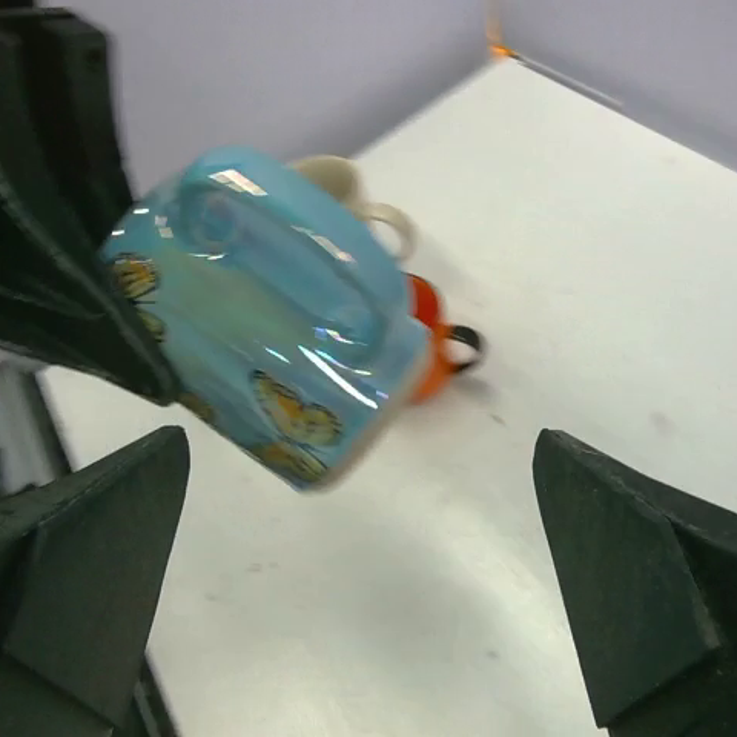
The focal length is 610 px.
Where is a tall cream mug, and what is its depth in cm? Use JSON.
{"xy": [333, 175], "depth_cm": 54.5}
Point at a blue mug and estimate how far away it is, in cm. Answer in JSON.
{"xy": [269, 295], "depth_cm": 19.5}
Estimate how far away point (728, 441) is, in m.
0.458
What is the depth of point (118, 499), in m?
0.107
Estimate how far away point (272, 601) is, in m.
0.480
